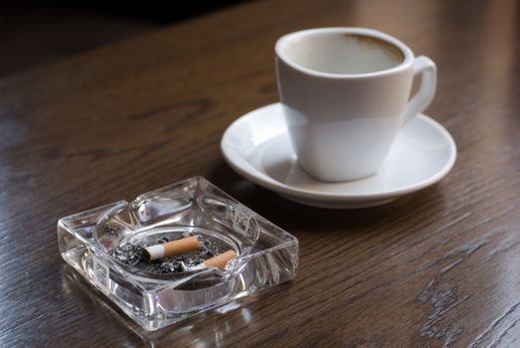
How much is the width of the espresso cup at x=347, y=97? around 80 millimeters
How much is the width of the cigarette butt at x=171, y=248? around 7 millimeters
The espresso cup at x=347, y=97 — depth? around 675 millimeters
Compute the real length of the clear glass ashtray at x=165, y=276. around 120 millimeters
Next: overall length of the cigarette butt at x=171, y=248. around 28 millimeters
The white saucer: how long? around 133 millimeters
